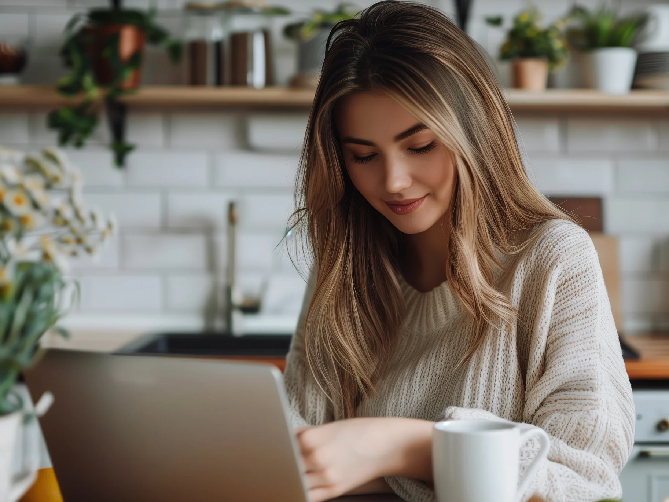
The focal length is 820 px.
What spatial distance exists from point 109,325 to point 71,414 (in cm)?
195

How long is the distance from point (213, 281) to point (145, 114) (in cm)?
59

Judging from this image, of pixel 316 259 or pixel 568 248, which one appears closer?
pixel 568 248

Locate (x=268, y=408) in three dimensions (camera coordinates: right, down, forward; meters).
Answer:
(-0.06, 0.13, 0.69)

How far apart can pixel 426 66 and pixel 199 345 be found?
1608mm

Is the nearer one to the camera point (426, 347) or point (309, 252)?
point (426, 347)

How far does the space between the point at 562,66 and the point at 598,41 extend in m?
0.13

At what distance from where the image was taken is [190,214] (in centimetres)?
272

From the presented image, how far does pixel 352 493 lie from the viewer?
0.98 meters

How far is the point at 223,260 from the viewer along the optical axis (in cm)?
272

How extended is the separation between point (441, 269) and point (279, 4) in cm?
155

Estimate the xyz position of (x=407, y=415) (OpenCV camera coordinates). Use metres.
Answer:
(0.11, 0.26, 1.27)

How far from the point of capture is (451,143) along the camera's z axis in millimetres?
1168

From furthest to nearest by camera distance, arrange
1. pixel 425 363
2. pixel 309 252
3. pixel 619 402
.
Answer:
pixel 309 252 → pixel 425 363 → pixel 619 402

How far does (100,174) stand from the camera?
272 centimetres

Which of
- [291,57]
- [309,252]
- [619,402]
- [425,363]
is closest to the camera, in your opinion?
[619,402]

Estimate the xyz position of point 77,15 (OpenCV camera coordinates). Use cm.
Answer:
(-79, -73, 256)

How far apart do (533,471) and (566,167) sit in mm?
1998

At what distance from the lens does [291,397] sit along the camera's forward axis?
53.8 inches

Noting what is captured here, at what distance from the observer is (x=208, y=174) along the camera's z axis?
272cm

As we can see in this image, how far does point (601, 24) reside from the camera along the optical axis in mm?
2448

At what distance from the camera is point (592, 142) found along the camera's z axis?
2.66 metres
